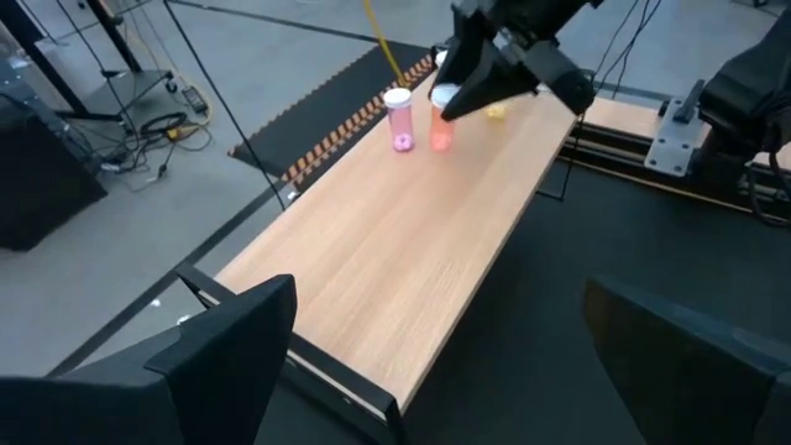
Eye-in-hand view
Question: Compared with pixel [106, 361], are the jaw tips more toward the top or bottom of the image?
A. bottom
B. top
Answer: B

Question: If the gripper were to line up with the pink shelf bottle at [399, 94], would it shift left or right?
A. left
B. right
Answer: A

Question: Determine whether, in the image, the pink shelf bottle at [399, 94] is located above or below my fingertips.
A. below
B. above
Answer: B

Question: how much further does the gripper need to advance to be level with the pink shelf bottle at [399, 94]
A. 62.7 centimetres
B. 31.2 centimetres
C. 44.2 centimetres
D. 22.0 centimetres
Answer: B

